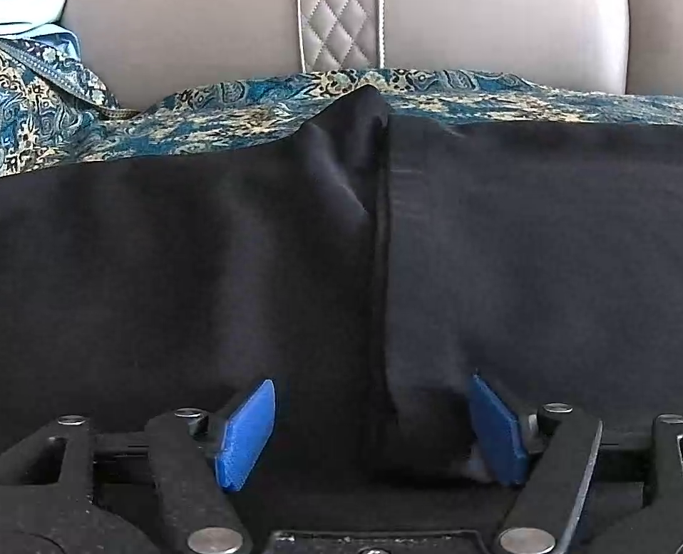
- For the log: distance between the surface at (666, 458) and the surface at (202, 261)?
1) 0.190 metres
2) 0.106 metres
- 1) 0.190 metres
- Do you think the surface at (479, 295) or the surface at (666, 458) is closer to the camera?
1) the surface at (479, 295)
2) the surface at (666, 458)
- 2) the surface at (666, 458)
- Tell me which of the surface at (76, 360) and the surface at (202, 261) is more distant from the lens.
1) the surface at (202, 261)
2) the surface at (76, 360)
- 1) the surface at (202, 261)
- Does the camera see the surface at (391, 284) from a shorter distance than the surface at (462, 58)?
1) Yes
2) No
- 1) Yes
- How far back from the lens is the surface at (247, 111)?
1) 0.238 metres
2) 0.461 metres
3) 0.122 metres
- 2) 0.461 metres
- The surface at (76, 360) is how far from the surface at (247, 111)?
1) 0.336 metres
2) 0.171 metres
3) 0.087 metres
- 1) 0.336 metres
